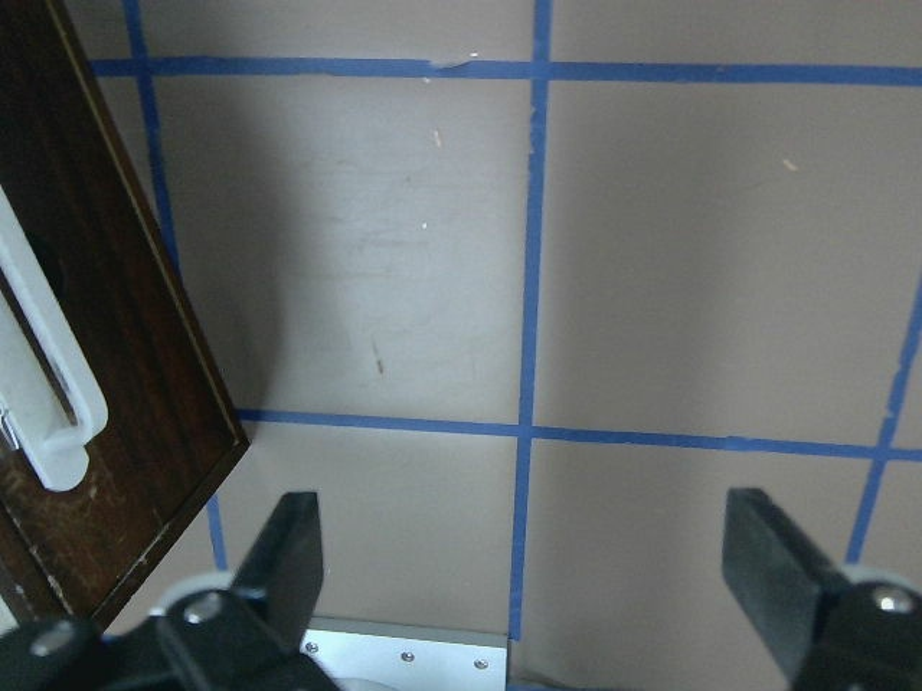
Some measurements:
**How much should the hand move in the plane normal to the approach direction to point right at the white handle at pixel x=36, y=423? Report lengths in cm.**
Move the gripper 21.4 centimeters to the left and 2.9 centimeters down.

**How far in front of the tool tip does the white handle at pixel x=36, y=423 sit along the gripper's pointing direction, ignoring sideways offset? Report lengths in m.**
0.141 meters from the fingertips.

